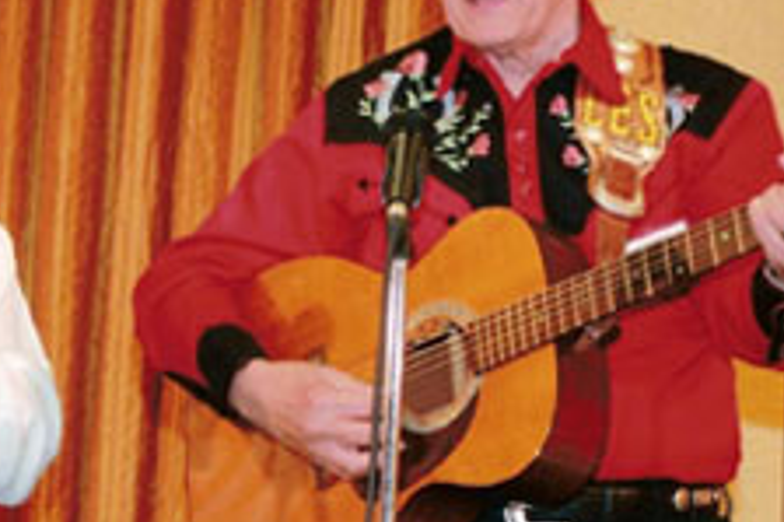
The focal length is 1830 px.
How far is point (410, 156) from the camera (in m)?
2.342
